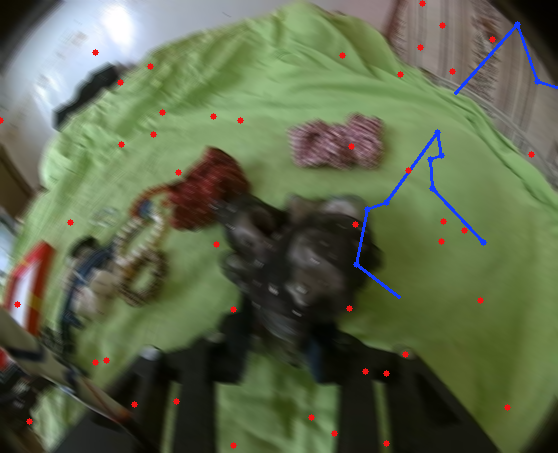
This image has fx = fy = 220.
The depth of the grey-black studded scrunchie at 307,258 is 0.076 m.
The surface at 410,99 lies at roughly 0.209 m from the camera.
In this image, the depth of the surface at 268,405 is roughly 0.092 m.
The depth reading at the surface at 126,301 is 0.141 m.
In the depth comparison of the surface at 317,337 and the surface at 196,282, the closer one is the surface at 317,337.
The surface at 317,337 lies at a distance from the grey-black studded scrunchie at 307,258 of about 0.033 m.
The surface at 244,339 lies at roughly 0.079 m from the camera.
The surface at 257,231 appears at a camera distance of 0.095 m.
